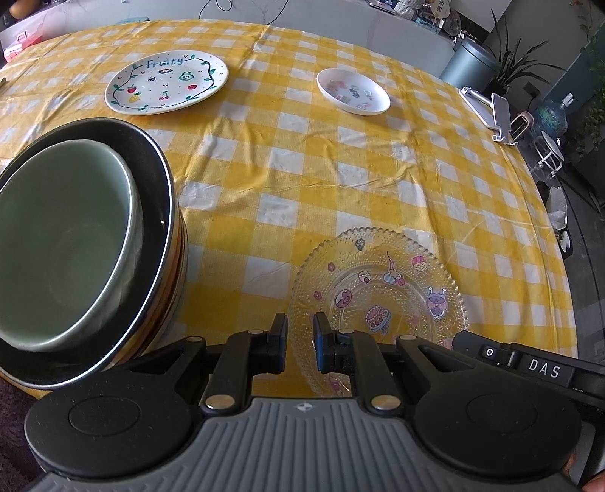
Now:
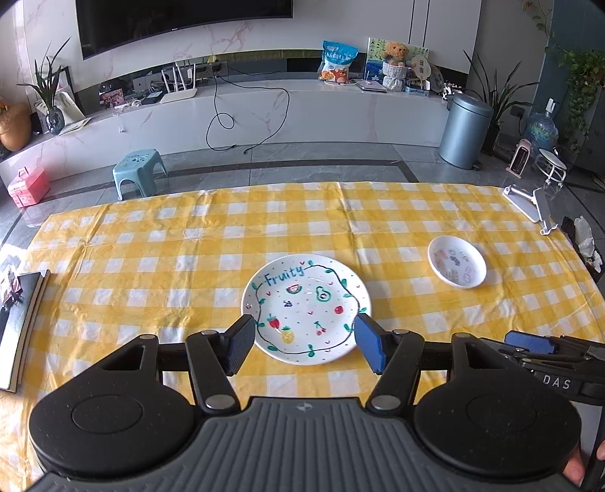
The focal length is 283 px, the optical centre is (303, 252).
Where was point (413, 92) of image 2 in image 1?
[423, 24]
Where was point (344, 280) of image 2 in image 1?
[213, 69]
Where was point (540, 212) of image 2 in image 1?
[496, 118]
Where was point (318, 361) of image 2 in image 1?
[141, 113]
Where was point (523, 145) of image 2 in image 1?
[524, 116]
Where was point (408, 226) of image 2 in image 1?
[318, 60]
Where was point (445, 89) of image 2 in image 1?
[459, 35]
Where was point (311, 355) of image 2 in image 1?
[140, 109]
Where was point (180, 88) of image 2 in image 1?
out of view
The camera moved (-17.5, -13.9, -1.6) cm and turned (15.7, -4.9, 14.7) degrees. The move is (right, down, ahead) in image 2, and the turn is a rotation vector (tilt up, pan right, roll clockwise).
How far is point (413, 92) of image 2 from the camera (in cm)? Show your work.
Same point in image 1: (423, 24)
Lens distortion: too large to triangulate
Depth by eye: about 136.1 cm
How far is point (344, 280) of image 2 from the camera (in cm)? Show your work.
Same point in image 1: (213, 69)
Lens distortion: too large to triangulate
Depth by eye: about 34.5 cm
